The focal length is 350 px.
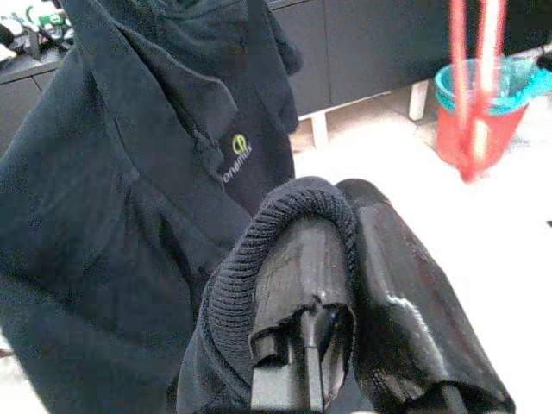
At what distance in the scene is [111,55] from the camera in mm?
217

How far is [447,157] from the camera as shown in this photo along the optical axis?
43.60 inches

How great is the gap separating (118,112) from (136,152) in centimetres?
2.8

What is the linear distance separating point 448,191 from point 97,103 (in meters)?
1.039

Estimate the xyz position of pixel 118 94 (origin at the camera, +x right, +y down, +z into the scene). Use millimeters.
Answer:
(-101, -70, 223)

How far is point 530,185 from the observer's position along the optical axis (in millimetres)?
1010

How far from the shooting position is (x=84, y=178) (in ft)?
0.740

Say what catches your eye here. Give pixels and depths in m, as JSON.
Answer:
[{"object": "black garment", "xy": [155, 172], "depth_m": 0.250}]

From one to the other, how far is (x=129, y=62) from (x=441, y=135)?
106.7cm

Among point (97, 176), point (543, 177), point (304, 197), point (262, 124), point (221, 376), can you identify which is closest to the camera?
point (304, 197)

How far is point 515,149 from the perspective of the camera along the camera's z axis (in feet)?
3.667

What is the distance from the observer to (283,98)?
46.2 centimetres

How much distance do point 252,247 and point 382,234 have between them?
0.026 metres

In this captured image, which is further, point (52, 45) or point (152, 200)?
point (52, 45)

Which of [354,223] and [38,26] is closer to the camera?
[354,223]

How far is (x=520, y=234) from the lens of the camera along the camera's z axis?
91.7 cm

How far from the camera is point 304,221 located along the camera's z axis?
0.069 meters

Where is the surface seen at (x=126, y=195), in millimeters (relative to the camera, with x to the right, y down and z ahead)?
(-104, -5, 242)
